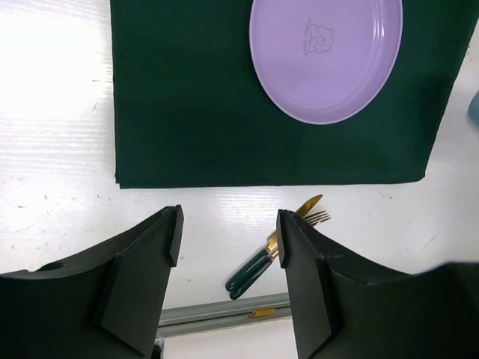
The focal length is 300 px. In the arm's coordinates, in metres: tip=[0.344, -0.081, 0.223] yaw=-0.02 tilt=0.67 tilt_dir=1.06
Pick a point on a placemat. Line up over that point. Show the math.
Placemat: pixel (198, 123)
Spot straight below the gripper: (172, 145)
Error right in the picture ≈ 0.030 m
Error up in the picture ≈ 0.024 m
Picture right, in the arm's axes = (cos(yaw), sin(yaw)) = (cos(-0.02), sin(-0.02)) = (1.000, -0.020)
Picture up, in the arm's axes = (-sin(yaw), cos(yaw)) = (0.020, 1.000)
Move = error right × picture right + error up × picture up = 0.030 × (1.000, -0.020) + 0.024 × (0.020, 1.000) = (0.030, 0.023) m
Goal = tip + move = (0.344, -0.081) + (0.030, 0.023) = (0.374, -0.058) m
Distance to move = √(0.030² + 0.023²) = 0.038 m
Lined up before the move (within 0.02 m)? 0.038 ≥ 0.02, so no
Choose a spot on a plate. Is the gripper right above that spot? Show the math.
Plate: pixel (325, 54)
Spot straight below the gripper: (172, 145)
Error right in the picture ≈ 0.187 m
Error up in the picture ≈ 0.104 m
Picture right, in the arm's axes = (cos(yaw), sin(yaw)) = (cos(-0.02), sin(-0.02)) = (1.000, -0.020)
Picture up, in the arm's axes = (-sin(yaw), cos(yaw)) = (0.020, 1.000)
Move = error right × picture right + error up × picture up = 0.187 × (1.000, -0.020) + 0.104 × (0.020, 1.000) = (0.189, 0.100) m
Goal = tip + move = (0.344, -0.081) + (0.189, 0.100) = (0.533, 0.019) m
Distance to move = √(0.189² + 0.100²) = 0.214 m
Lined up (within 0.02 m)? 0.214 ≥ 0.02, so no
